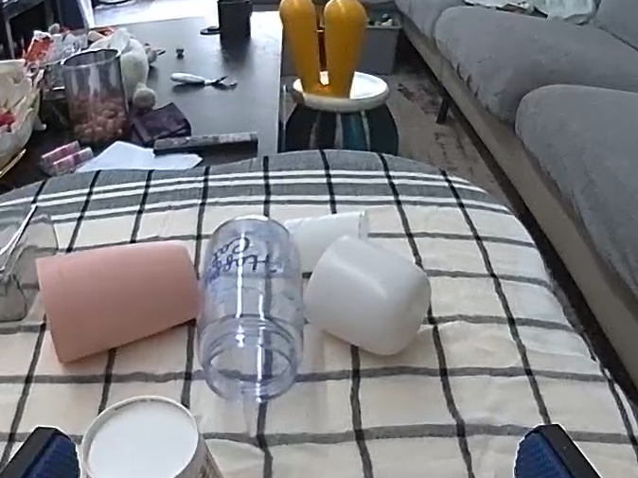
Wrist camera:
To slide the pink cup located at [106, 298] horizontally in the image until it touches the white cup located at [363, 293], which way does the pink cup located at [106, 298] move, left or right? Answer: right
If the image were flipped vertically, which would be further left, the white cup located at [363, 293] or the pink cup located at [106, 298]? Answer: the pink cup
